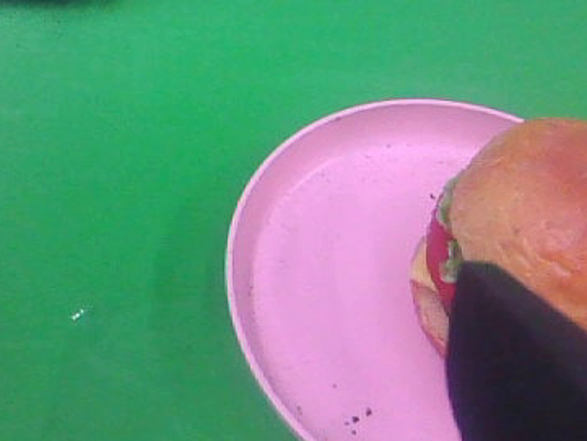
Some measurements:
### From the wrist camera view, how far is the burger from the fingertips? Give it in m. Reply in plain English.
0.228 meters, roughly.

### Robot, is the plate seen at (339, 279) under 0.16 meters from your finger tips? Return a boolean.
False

